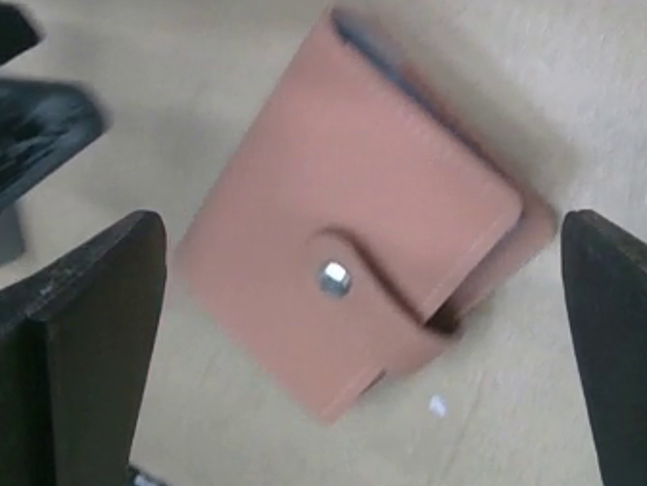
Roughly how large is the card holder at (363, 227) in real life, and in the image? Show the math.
Real size ~ 7.9 cm
Edge pixels: (250, 128), (454, 332)
Size in pixels = sqrt((454 - 250)**2 + (332 - 128)**2) = 288 px
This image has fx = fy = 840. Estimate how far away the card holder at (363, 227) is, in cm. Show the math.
Distance = focal length * real size / size in pixels = 840 * 7.9 / 288 = 23.0 cm
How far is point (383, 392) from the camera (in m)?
0.256
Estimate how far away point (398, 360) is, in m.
0.220
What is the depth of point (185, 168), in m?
0.278
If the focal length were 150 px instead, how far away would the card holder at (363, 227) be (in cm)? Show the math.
Distance = focal length * real size / size in pixels = 150 * 7.9 / 288 = 4.1 cm
